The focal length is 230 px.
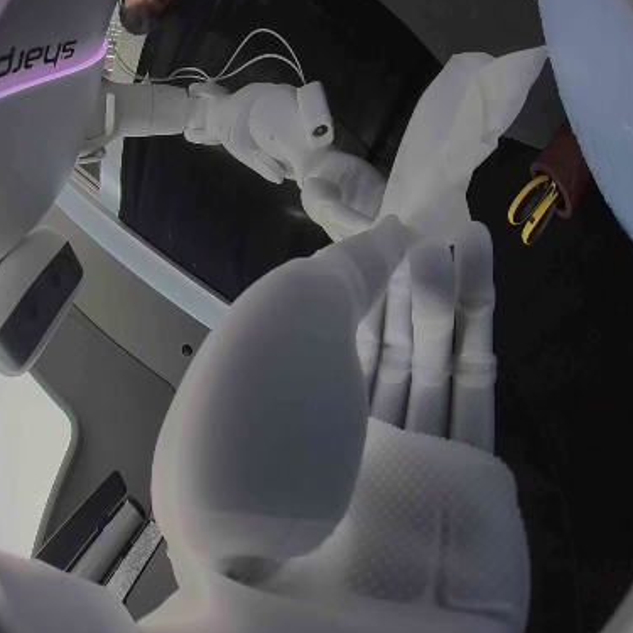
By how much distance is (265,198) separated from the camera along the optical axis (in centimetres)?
116.5

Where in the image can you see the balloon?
(620,68)

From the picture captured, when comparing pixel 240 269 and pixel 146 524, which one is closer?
pixel 146 524

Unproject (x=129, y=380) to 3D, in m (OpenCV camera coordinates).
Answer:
(-1.028, 0.292, 1.002)

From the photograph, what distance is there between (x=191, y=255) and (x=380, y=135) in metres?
1.36

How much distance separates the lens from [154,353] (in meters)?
1.19

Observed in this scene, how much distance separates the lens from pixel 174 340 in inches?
51.47

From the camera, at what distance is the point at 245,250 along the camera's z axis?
1.40m

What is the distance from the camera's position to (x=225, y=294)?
1670mm

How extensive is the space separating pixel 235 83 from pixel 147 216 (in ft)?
3.26

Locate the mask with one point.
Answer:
[461,119]

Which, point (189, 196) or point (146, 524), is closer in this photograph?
point (146, 524)

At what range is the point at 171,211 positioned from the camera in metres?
1.27

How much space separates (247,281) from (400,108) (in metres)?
1.25

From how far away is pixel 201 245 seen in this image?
1.42 metres

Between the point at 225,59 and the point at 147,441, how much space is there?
1575mm

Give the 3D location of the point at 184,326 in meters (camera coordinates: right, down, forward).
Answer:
(-0.880, 0.060, 1.393)

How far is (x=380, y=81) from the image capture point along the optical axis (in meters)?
0.77

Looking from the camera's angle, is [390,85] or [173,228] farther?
[173,228]
